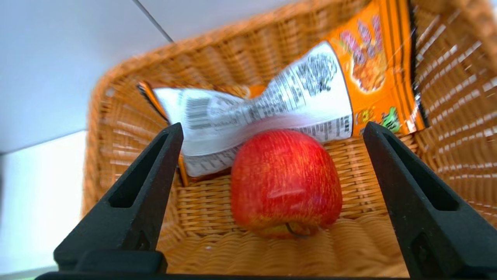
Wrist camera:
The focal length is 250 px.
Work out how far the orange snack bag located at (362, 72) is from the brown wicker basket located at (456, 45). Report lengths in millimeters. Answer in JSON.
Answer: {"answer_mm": 56}
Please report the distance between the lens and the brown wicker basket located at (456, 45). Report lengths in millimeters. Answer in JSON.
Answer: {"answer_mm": 156}
